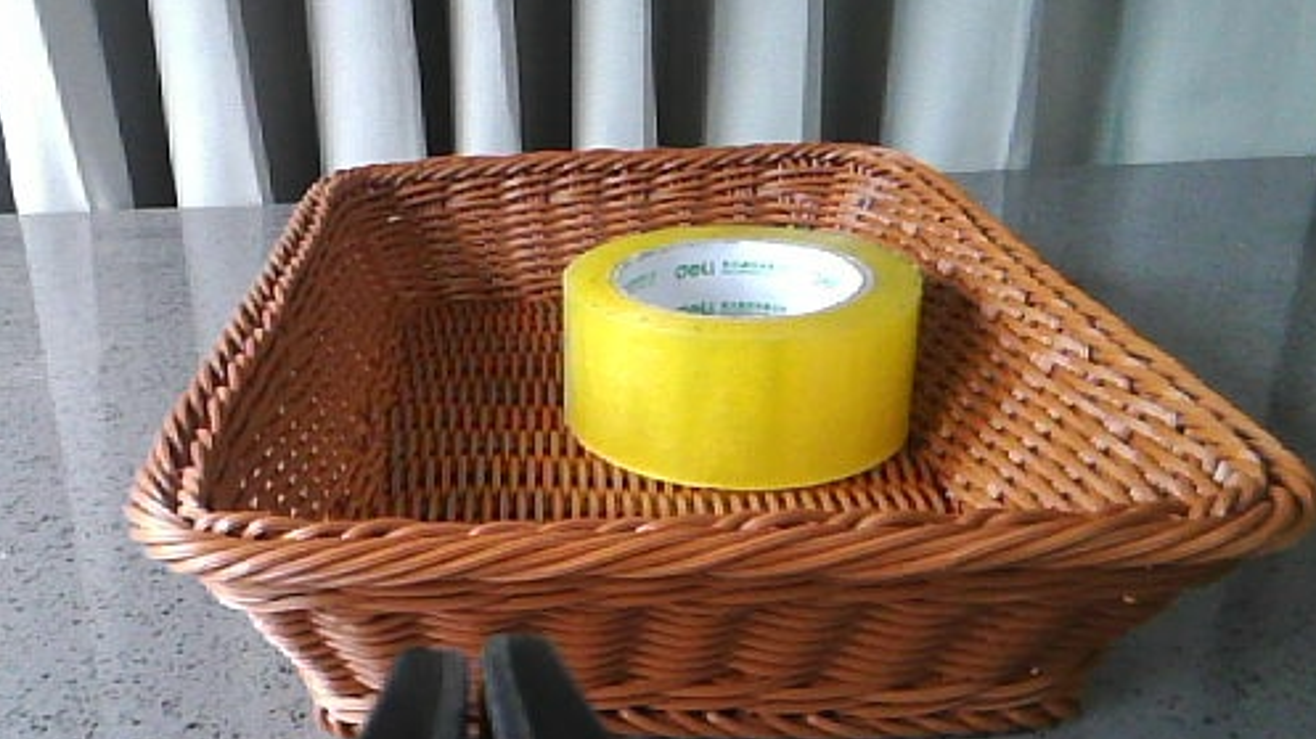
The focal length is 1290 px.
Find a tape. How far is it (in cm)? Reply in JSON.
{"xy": [740, 356], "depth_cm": 36.2}
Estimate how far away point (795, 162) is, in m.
0.547
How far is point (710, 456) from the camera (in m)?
0.380
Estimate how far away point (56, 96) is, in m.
0.742
